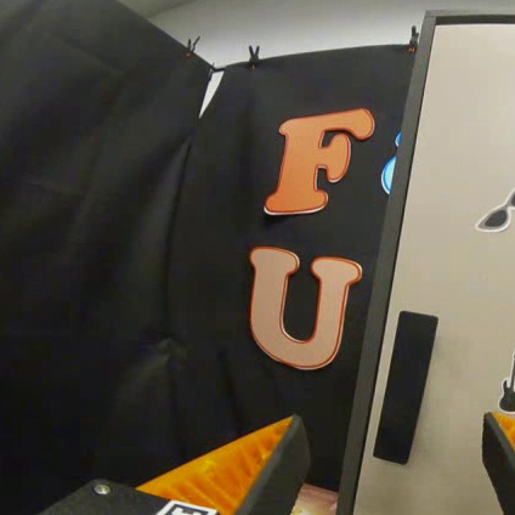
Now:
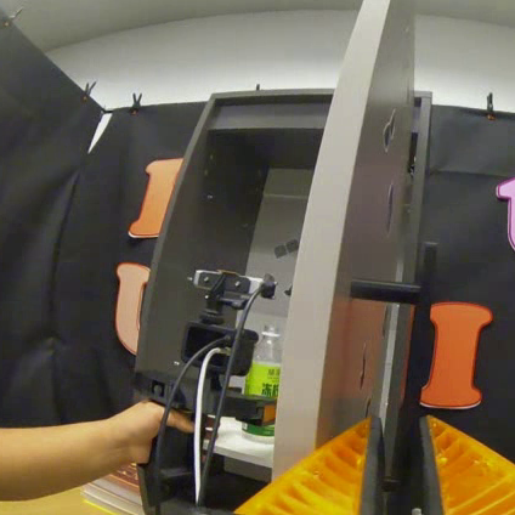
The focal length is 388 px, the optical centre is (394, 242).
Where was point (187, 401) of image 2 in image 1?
moved
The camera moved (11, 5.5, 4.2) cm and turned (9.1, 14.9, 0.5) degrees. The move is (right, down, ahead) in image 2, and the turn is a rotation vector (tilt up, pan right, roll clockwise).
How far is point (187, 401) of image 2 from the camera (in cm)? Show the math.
Same point in image 1: it moved, so can't triangulate
Estimated depth ≈ 19.4 cm
